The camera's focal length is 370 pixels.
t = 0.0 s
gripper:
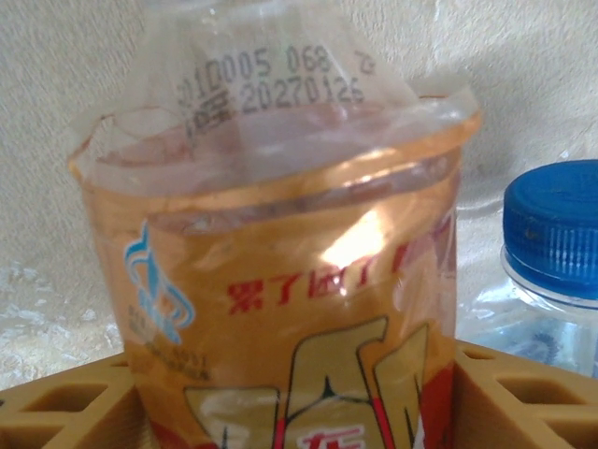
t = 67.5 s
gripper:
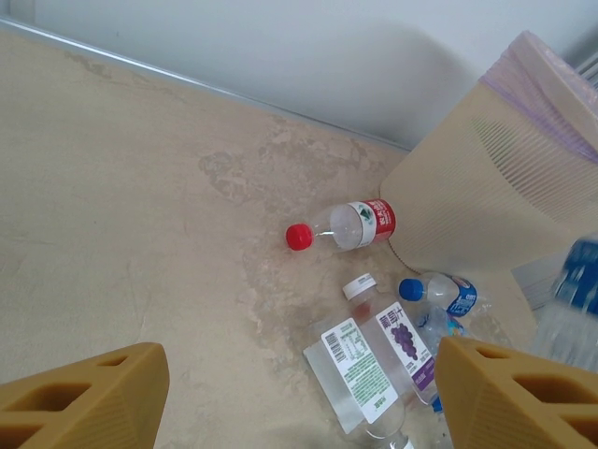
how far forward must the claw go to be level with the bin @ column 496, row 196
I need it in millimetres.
about 349mm
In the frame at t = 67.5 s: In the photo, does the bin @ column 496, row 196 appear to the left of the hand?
nope
